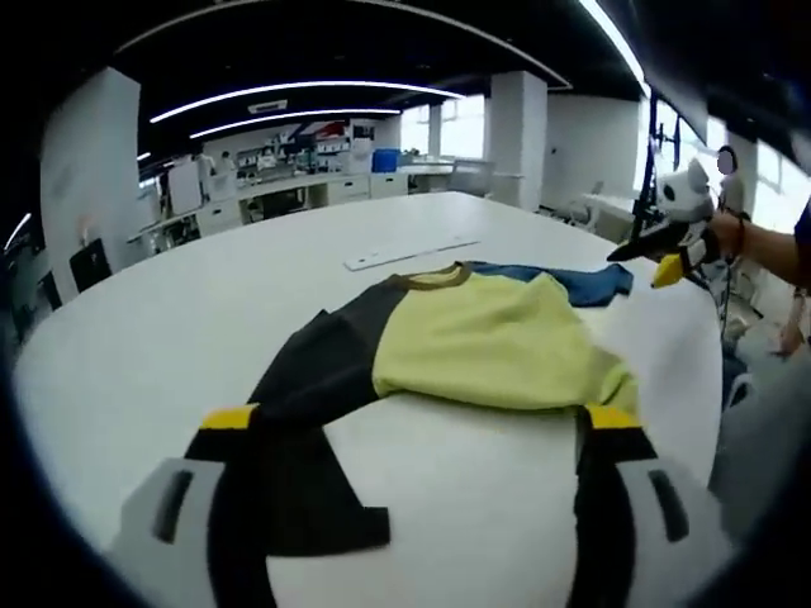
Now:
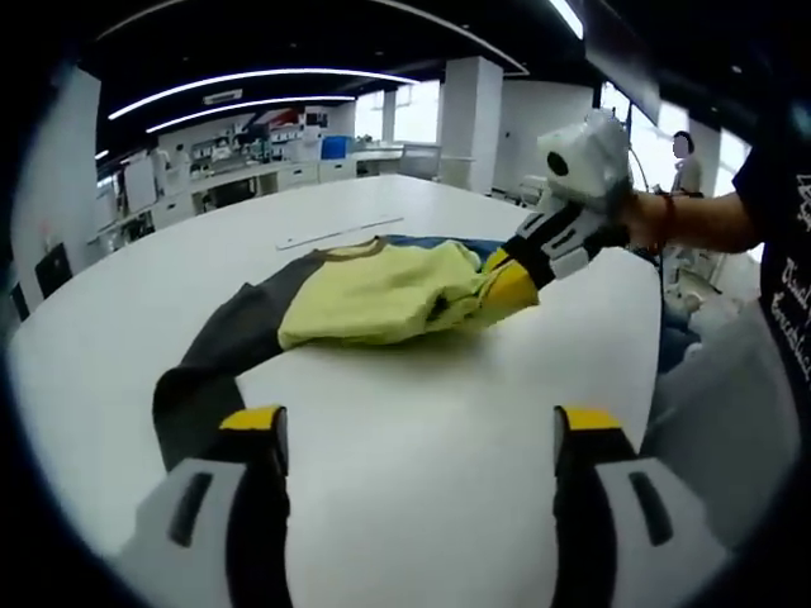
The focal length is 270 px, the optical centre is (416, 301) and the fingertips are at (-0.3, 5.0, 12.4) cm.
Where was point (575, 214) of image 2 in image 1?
[679, 239]
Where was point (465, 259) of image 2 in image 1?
[560, 293]
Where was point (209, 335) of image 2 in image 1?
[285, 369]
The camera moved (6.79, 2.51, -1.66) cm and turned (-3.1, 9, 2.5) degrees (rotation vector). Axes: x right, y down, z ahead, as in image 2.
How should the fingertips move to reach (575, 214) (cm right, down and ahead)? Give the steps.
Same point in image 1: (679, 239)
Lens distortion: too large to triangulate
Estimated depth ≈ 20.6 cm
Right of the camera ≈ 14.6 cm
Down from the camera ≈ -7.9 cm
Offset = (right, down, depth) - fingertips = (14.6, -7.9, 20.6) - (-0.3, 5.0, 12.4) = (14.9, -12.9, 8.2) cm
If I closed now, would that point be between the fingertips? no
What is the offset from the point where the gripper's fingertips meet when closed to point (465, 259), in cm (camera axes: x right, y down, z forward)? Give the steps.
Same point in image 1: (560, 293)
Lens distortion: too large to triangulate
Estimated depth ≈ 34.9 cm
Right of the camera ≈ 6.5 cm
Down from the camera ≈ -5.6 cm
Offset = (right, down, depth) - fingertips = (6.5, -5.6, 34.9) - (-0.3, 5.0, 12.4) = (6.8, -10.6, 22.5) cm
If I closed now, would that point be between the fingertips? no
